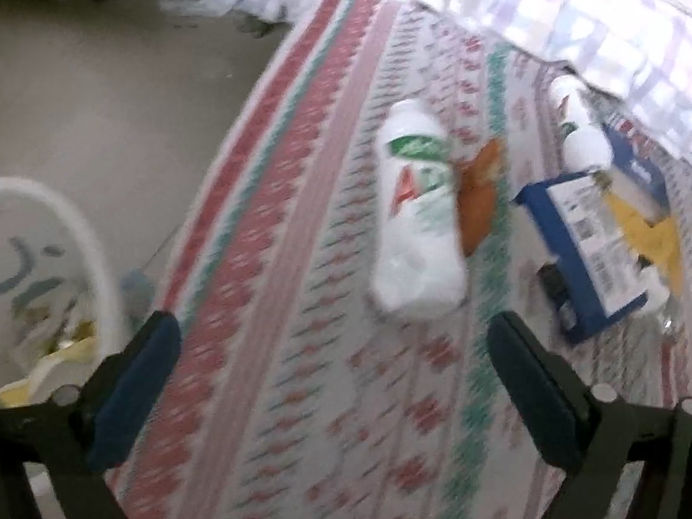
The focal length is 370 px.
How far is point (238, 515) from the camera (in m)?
0.103
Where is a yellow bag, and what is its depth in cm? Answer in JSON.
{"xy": [646, 225], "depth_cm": 20.8}
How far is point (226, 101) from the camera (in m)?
0.635
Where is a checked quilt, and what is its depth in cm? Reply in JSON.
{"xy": [561, 13], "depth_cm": 22.6}
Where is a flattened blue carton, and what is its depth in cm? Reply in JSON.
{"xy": [586, 243], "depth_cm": 16.3}
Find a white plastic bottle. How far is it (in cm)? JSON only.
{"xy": [419, 210], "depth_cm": 14.6}
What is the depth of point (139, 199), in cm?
50.4
